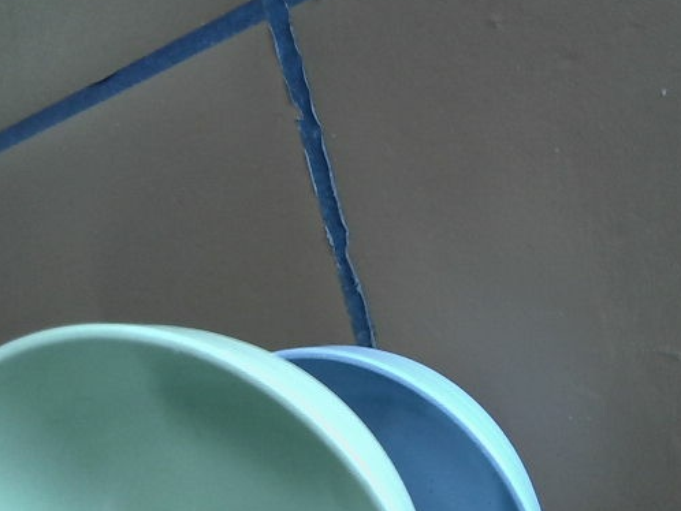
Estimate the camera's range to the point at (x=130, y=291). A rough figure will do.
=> 30 centimeters
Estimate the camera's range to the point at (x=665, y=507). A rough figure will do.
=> 21 centimeters
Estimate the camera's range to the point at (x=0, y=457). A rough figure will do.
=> 18 centimeters
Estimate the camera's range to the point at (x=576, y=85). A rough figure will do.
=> 20 centimeters
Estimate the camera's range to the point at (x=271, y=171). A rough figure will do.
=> 26 centimeters
